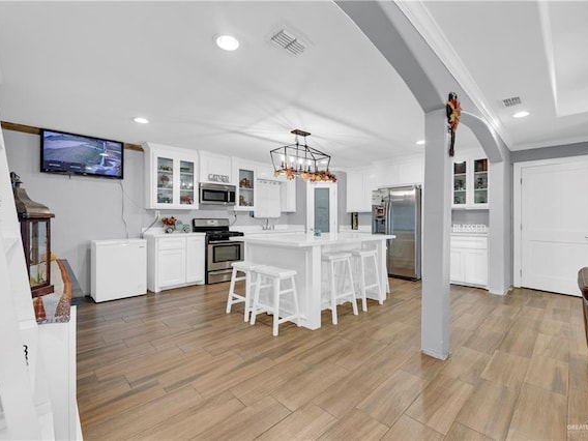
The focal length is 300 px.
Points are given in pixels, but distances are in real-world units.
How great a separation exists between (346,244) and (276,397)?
7.66 feet

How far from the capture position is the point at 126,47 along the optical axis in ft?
7.00

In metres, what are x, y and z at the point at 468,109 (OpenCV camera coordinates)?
(1.66, -1.06, 2.87)

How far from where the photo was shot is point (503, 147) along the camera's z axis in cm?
438

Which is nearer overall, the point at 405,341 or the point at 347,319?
the point at 405,341

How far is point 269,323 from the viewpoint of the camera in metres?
3.26

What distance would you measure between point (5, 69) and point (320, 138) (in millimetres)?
3335

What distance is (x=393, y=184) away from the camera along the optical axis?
19.6 feet

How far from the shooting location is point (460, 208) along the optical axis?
528 centimetres

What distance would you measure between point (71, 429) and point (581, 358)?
3480 mm

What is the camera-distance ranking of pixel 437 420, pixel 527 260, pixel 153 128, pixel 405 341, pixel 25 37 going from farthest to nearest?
pixel 527 260 > pixel 153 128 > pixel 405 341 > pixel 25 37 > pixel 437 420

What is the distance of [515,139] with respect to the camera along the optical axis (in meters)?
4.45

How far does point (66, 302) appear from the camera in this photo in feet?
4.52

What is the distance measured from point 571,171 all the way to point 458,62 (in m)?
3.41

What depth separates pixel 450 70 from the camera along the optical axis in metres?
2.42

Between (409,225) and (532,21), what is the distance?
3954mm

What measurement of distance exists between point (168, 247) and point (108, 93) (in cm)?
246

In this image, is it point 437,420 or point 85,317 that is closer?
point 437,420

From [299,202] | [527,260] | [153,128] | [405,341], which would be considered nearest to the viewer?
[405,341]

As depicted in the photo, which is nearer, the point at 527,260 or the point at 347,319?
the point at 347,319

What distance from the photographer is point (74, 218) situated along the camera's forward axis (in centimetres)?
432

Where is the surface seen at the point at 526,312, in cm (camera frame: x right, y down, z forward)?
(281, 111, 364)

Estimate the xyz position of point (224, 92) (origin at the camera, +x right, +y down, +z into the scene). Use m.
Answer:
(-0.66, -1.21, 2.86)
